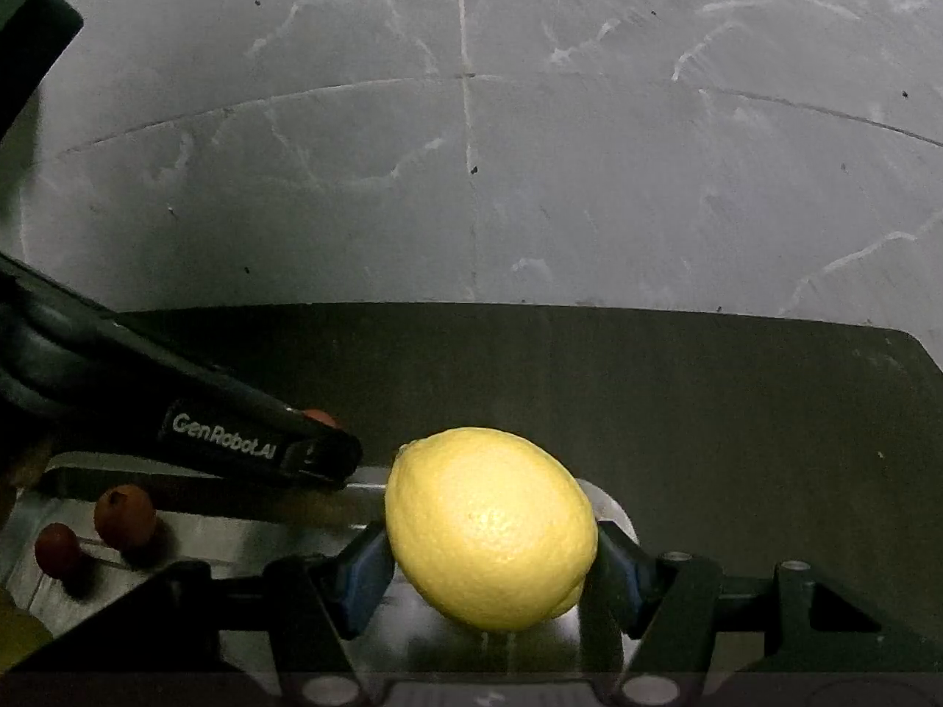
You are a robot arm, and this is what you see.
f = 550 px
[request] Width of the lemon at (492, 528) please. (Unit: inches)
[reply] 2 in
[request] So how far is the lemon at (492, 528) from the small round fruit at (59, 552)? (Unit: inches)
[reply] Estimated: 7 in.
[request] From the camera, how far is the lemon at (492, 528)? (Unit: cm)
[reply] Looks like 11 cm.
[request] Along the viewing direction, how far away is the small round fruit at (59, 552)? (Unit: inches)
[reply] Roughly 6 in from the viewpoint.
